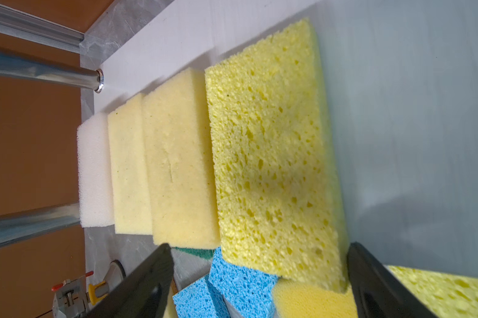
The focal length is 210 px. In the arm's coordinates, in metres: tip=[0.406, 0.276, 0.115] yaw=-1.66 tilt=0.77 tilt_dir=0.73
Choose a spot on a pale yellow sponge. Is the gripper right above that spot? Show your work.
Pale yellow sponge: pixel (279, 198)
Spot straight below the gripper: (278, 237)
Gap right in the image ≈ 0.000 m
Gap up in the image ≈ 0.019 m
Image right, in the arm's axes = (cos(yaw), sin(yaw)) = (cos(-1.66), sin(-1.66)) = (-0.089, -0.996)
Image up, in the arm's axes = (-sin(yaw), cos(yaw)) = (0.996, -0.089)
Move = gap right * image right + gap up * image up = 0.000 * (-0.089, -0.996) + 0.019 * (0.996, -0.089) = (0.019, -0.002) m
New position = tip + move = (0.406, 0.276) + (0.019, -0.002) = (0.425, 0.274) m
Distance to move = sqrt(0.019^2 + (-0.002)^2) = 0.019 m
Lined up (within 0.02 m)? 0.019 < 0.02, so yes
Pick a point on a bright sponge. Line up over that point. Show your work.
Bright sponge: pixel (126, 134)
Spot straight below the gripper: (278, 237)
Gap right in the image ≈ -0.160 m
Gap up in the image ≈ 0.055 m
Image right, in the arm's axes = (cos(yaw), sin(yaw)) = (cos(-1.66), sin(-1.66)) = (-0.089, -0.996)
Image up, in the arm's axes = (-sin(yaw), cos(yaw)) = (0.996, -0.089)
Move = gap right * image right + gap up * image up = -0.160 * (-0.089, -0.996) + 0.055 * (0.996, -0.089) = (0.069, 0.154) m
New position = tip + move = (0.406, 0.276) + (0.069, 0.154) = (0.475, 0.430) m
Distance to move = sqrt(0.069^2 + 0.154^2) = 0.169 m
Lined up before moving (within 0.02 m)? 0.169 >= 0.02, so no
